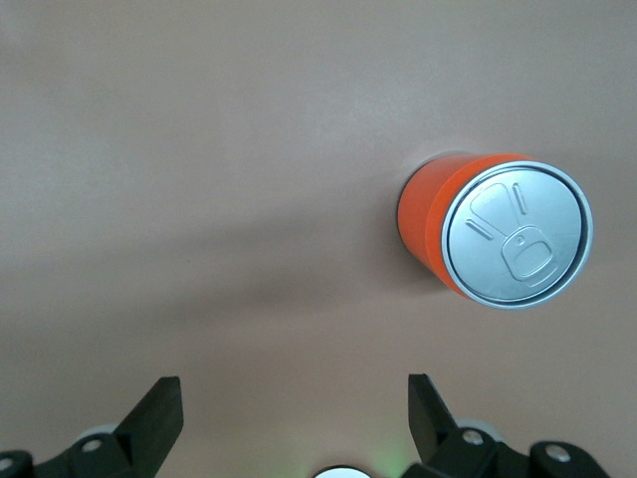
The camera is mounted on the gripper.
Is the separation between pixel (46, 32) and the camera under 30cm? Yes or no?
No
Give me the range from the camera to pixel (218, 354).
I'd estimate 66.8cm.
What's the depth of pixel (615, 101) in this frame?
About 57.3cm.
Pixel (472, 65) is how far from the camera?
Roughly 56.6cm.
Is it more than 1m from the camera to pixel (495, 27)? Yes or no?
No
